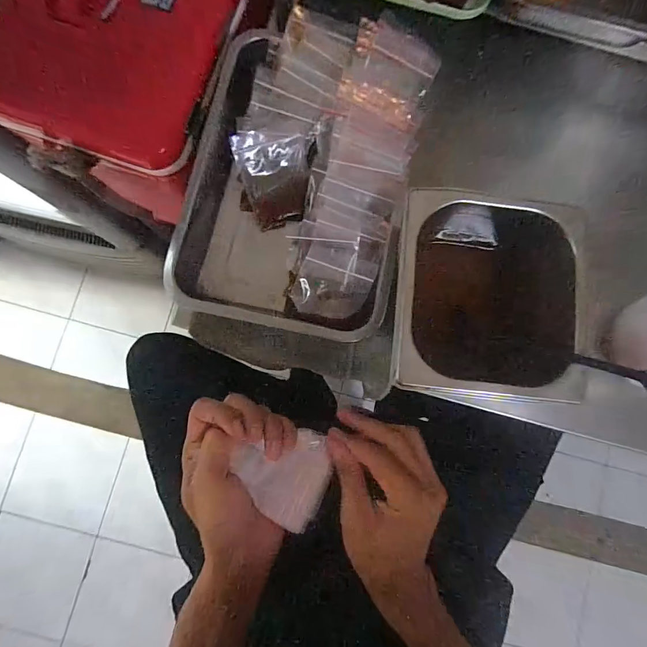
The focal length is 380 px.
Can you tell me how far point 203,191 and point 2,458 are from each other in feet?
4.28

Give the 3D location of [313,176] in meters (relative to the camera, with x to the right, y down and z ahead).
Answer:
(-0.010, -0.147, 0.377)

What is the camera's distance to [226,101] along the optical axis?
38.8cm

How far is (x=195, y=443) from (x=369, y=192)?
0.900ft

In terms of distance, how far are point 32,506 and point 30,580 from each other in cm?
23.7

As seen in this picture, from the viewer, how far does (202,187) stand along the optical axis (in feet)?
1.24

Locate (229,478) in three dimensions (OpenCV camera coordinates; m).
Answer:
(-0.069, 0.114, 0.276)

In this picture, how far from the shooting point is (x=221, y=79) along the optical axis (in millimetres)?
386

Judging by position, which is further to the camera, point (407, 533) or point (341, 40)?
point (341, 40)

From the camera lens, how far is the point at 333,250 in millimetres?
363

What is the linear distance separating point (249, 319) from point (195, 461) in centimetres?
15.0

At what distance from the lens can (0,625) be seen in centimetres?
115.0

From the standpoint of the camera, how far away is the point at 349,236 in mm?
365

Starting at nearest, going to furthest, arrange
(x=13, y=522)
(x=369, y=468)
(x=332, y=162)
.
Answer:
(x=369, y=468) < (x=332, y=162) < (x=13, y=522)

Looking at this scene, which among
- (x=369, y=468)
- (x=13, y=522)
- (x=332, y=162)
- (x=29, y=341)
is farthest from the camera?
(x=29, y=341)

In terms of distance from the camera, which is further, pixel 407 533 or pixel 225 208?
pixel 225 208

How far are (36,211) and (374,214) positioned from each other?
49.18 inches

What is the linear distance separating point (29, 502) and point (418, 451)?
1403mm

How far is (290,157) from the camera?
15.35 inches

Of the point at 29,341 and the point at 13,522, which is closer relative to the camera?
the point at 13,522

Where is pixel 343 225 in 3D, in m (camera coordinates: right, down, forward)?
(0.020, -0.095, 0.367)

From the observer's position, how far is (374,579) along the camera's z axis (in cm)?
28.7

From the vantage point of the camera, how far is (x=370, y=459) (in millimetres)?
289
